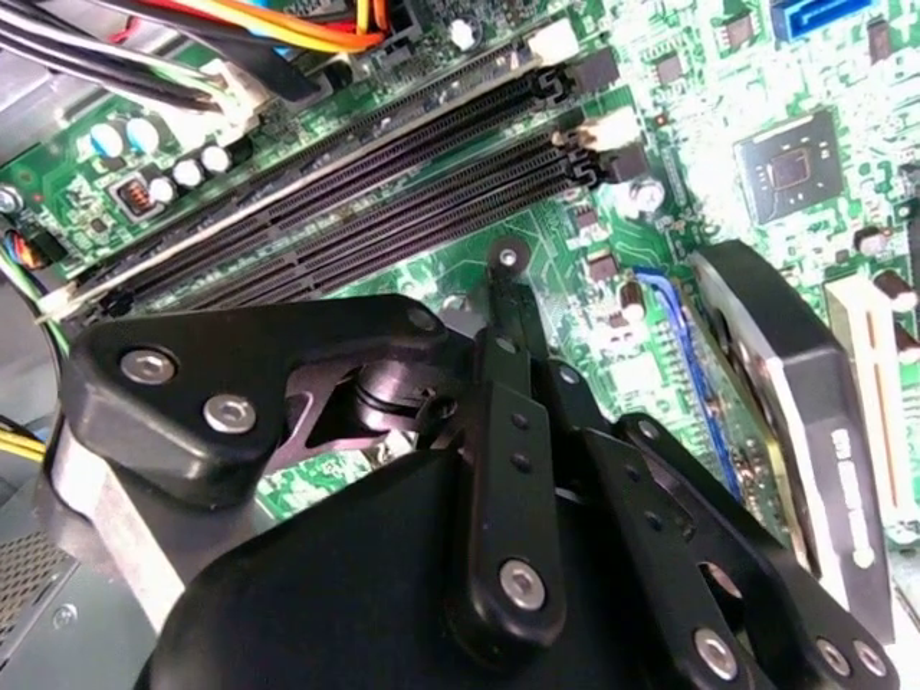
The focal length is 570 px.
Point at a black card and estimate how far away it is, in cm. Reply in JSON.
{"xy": [785, 388], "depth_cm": 9.1}
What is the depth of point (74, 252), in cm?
16.5
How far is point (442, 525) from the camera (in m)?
0.075
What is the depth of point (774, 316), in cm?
9.7
